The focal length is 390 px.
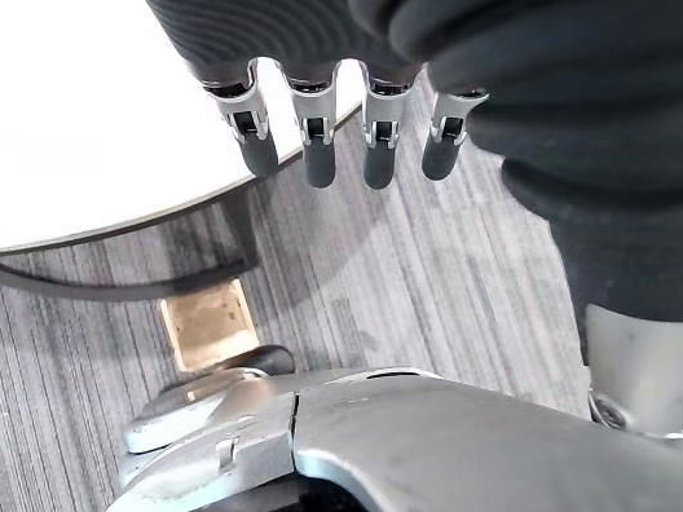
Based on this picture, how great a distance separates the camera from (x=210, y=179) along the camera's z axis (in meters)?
0.255

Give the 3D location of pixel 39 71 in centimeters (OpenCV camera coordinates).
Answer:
(-17.5, -10.7, 24.3)

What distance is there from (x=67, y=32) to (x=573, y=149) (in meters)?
0.299

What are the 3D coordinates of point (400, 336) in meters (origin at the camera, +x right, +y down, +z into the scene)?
(0.096, 0.131, 0.622)

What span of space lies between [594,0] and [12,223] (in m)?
0.274

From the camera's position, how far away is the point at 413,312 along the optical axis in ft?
2.078

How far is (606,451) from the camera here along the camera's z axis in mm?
82

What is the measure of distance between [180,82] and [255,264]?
1.180 feet

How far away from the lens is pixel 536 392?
65.3 cm

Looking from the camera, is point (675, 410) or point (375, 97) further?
point (375, 97)

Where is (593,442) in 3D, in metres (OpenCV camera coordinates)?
(0.058, 0.043, 0.085)

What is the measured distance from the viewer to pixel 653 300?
2.92 inches

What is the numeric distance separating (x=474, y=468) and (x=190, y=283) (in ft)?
1.809

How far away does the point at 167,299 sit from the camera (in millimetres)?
568

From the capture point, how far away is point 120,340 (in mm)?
544

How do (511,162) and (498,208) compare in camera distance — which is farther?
(498,208)

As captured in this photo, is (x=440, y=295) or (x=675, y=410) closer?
(x=675, y=410)

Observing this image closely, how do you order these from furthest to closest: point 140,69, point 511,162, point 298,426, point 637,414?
point 140,69 > point 298,426 > point 637,414 > point 511,162

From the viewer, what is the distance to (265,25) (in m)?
0.077

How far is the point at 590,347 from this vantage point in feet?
0.305

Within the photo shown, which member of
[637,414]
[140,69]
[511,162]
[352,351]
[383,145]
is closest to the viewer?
[511,162]

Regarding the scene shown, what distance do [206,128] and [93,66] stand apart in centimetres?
7.1

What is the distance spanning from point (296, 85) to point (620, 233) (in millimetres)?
104
